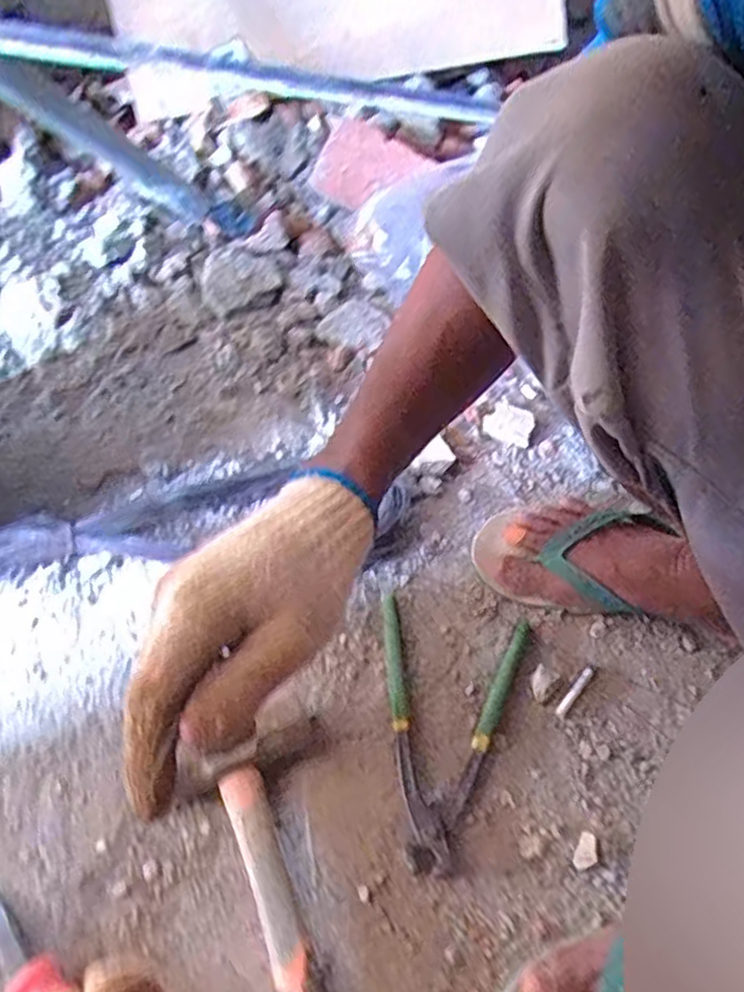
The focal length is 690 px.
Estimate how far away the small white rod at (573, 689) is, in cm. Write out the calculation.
Edge pixels: (593, 666), (556, 717)
Physical size ≈ 5.2 cm
Apparent size = √((593 − 556)² + (717 − 666)²) = 63 px
Depth = focal length × physical size / apparent size = 690 × 5.2 / 63 = 57.0 cm
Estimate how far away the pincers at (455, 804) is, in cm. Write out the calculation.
Edge pixels: (387, 593), (448, 874)
Physical size ≈ 22.9 cm
Apparent size = √((448 − 387)² + (874 − 593)²) = 288 px
Depth = focal length × physical size / apparent size = 690 × 22.9 / 288 = 54.9 cm
